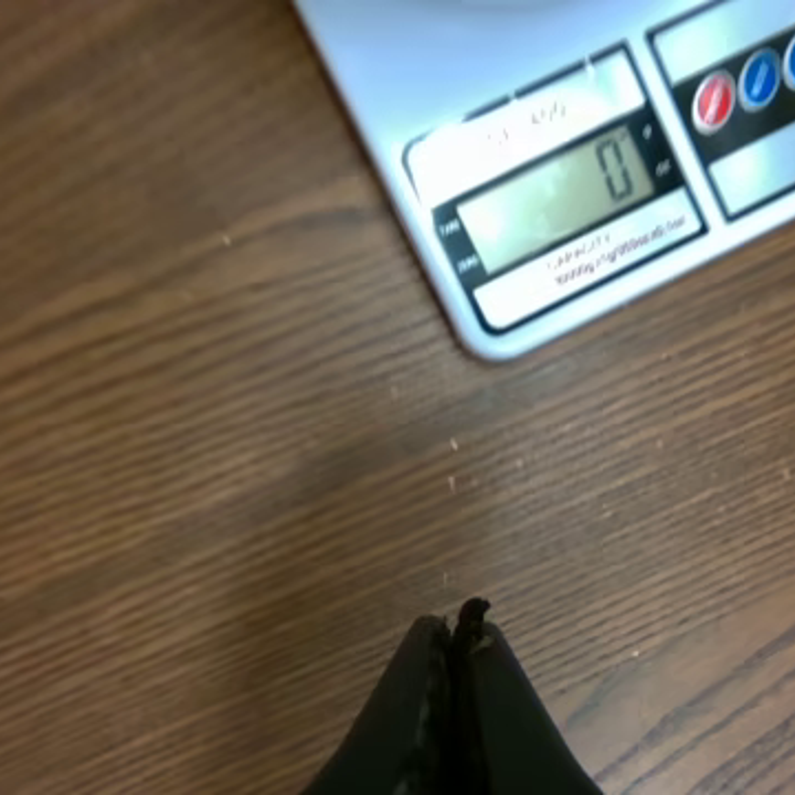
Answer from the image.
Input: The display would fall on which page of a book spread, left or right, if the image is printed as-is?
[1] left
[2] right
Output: 2
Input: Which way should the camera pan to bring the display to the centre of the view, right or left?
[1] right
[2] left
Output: 1
